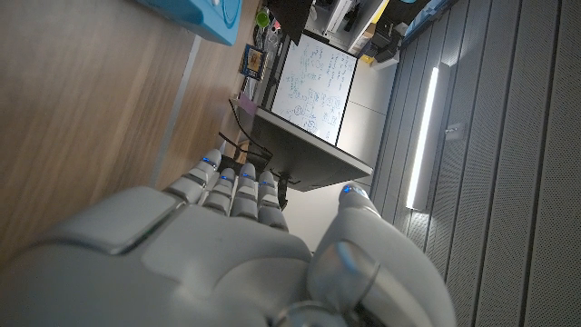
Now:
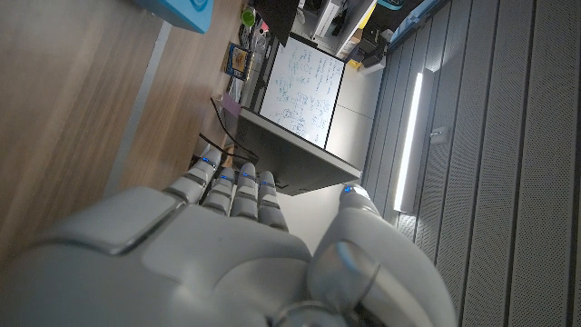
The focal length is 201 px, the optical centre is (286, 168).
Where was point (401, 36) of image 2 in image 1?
[416, 30]
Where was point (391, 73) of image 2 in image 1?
[405, 67]
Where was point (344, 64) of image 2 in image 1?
[356, 59]
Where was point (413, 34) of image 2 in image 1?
[429, 27]
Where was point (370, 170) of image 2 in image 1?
[383, 166]
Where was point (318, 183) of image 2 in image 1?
[330, 180]
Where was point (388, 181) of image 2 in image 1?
[400, 178]
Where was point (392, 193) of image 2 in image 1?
[405, 190]
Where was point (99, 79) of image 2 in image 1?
[150, 89]
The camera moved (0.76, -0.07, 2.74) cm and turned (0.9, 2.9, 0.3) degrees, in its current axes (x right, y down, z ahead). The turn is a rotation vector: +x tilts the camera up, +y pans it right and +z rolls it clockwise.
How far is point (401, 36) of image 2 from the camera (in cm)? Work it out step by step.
Same point in image 1: (416, 30)
Lens distortion: small, but non-square pixels can throw off triangulation
Estimated depth ≈ 245.6 cm
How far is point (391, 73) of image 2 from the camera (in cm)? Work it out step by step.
Same point in image 1: (405, 67)
Lens distortion: small, but non-square pixels can throw off triangulation
Estimated depth ≈ 254.7 cm
